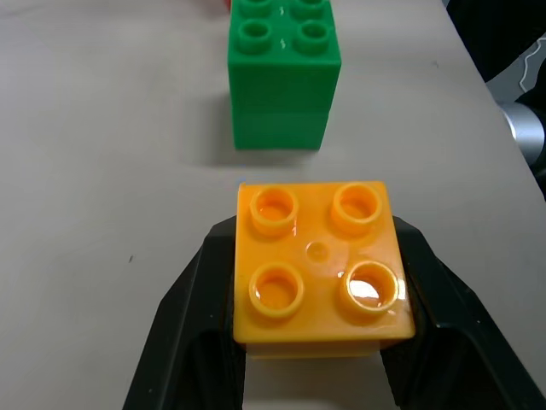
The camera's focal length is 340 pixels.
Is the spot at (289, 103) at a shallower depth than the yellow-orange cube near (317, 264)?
no
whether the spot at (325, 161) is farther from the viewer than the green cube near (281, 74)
yes
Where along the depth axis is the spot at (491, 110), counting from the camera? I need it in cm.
Its depth is about 13.6 centimeters.
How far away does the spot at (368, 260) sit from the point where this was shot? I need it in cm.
The camera is 6.6 centimeters from the spot at (368, 260).
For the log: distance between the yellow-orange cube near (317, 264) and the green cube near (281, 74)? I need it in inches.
It comes to 2.1 inches.
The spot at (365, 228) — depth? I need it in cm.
That's 7.0 centimeters.
